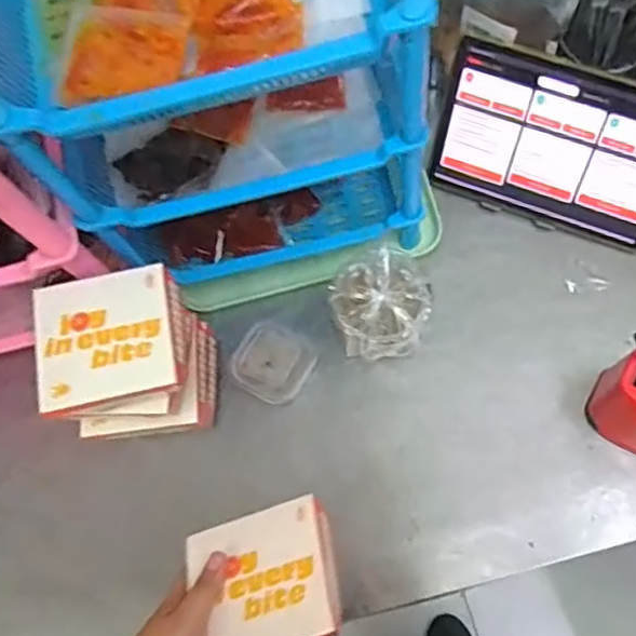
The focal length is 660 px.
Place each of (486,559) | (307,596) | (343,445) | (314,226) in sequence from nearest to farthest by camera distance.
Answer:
1. (307,596)
2. (486,559)
3. (343,445)
4. (314,226)

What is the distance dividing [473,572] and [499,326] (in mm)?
256

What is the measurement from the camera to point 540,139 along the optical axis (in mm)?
689

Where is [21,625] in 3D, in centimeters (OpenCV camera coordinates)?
(-28.8, 30.4, 67.1)

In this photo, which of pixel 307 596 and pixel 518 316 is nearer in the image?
pixel 307 596

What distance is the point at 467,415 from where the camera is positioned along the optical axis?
0.67 meters

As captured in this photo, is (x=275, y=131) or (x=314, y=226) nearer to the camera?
(x=275, y=131)

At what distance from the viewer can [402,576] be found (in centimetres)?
62.8

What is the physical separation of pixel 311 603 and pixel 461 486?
24.3cm

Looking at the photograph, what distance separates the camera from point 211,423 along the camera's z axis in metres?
0.70

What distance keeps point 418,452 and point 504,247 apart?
0.834ft

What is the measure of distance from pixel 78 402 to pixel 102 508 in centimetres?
19.8

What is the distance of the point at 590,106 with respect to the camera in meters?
0.65

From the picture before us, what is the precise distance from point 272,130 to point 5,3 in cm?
22.6

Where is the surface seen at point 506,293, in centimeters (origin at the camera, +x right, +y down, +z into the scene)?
(21.1, -2.7, 71.4)

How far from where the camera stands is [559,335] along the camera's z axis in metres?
0.69

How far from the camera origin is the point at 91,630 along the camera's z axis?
65.0 centimetres

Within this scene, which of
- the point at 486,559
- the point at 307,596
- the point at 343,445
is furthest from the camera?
the point at 343,445

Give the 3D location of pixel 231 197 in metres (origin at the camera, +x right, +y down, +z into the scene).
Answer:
(-0.071, -0.103, 0.581)

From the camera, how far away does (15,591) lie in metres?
0.68

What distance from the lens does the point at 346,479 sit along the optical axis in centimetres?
67.0

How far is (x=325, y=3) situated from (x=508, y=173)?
0.31m

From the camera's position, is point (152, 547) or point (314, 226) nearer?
point (152, 547)
